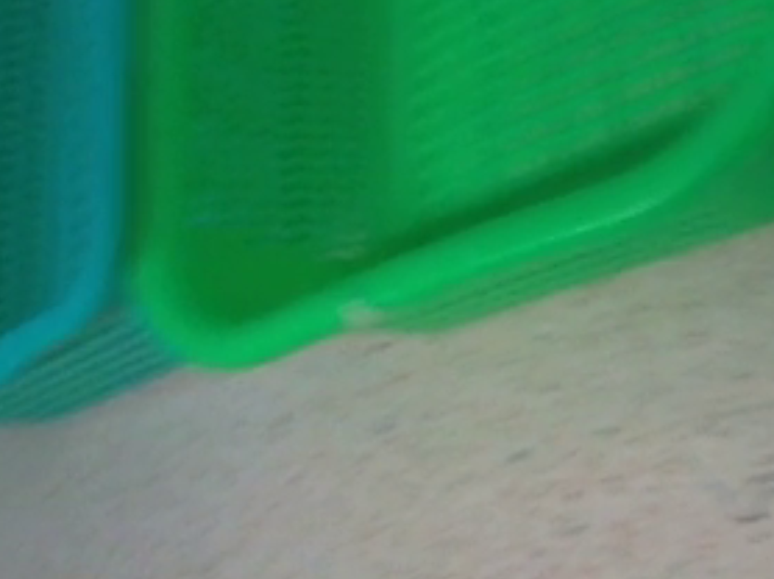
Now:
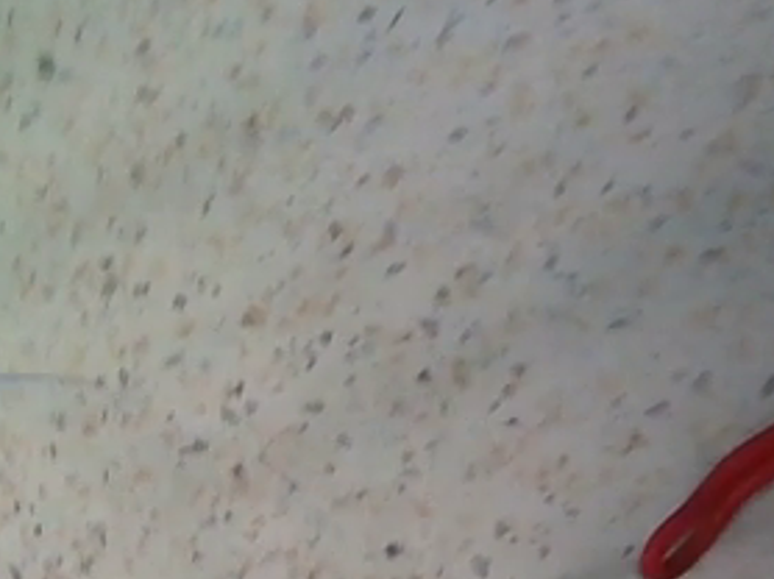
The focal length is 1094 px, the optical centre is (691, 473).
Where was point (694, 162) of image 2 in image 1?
out of view
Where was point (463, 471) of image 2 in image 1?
out of view
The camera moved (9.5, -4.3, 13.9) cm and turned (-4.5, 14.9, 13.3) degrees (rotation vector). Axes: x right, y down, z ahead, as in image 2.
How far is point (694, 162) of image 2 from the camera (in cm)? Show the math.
In image 1: out of view, so can't triangulate
Depth by eye ≈ 14.3 cm
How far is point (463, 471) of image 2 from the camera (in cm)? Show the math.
In image 1: out of view, so can't triangulate
Depth by eye ≈ 15.3 cm
